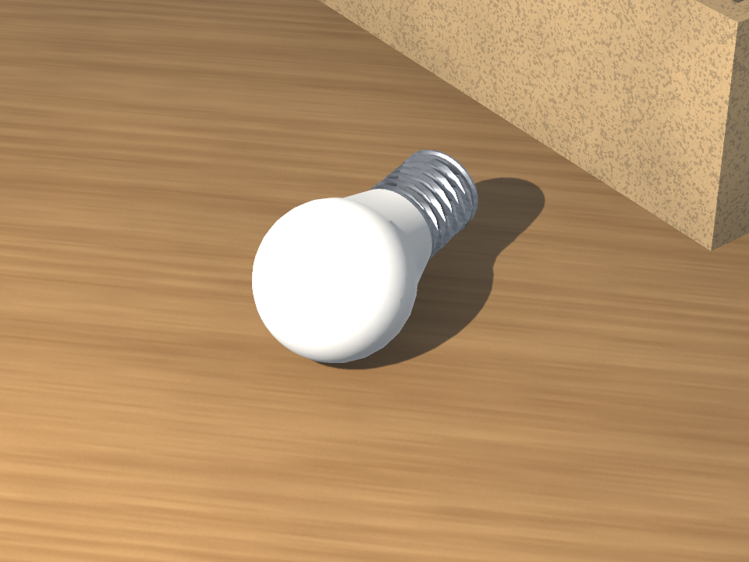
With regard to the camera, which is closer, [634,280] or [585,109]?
[634,280]

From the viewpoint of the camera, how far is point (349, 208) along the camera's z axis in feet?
1.68

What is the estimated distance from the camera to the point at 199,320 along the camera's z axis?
1.787 ft

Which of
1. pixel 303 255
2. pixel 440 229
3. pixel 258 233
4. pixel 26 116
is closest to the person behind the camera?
pixel 303 255

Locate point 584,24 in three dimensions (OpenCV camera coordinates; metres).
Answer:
(0.062, -0.076, 0.581)

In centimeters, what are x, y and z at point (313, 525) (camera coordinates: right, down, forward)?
(-1.5, 6.0, 47.7)

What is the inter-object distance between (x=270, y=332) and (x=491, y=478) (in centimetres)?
8.4

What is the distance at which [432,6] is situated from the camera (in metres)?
0.64

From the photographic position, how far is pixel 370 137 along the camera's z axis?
0.62m

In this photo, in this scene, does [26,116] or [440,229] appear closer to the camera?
[440,229]

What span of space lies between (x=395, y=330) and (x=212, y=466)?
0.06m

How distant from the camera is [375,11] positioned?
67.2 cm

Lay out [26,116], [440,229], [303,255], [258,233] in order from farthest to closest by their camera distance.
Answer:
[26,116]
[258,233]
[440,229]
[303,255]

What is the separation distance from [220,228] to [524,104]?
0.357 feet

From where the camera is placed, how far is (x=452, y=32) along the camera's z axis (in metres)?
0.64

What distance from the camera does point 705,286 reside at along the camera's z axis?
1.827 ft

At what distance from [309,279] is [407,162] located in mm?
66

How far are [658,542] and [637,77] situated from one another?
0.16 metres

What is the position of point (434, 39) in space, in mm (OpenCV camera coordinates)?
(20, -80, 649)

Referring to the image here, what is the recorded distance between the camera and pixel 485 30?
62.3 cm

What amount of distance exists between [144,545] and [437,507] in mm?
72

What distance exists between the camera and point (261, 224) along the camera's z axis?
583 millimetres

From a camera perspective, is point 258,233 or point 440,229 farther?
point 258,233
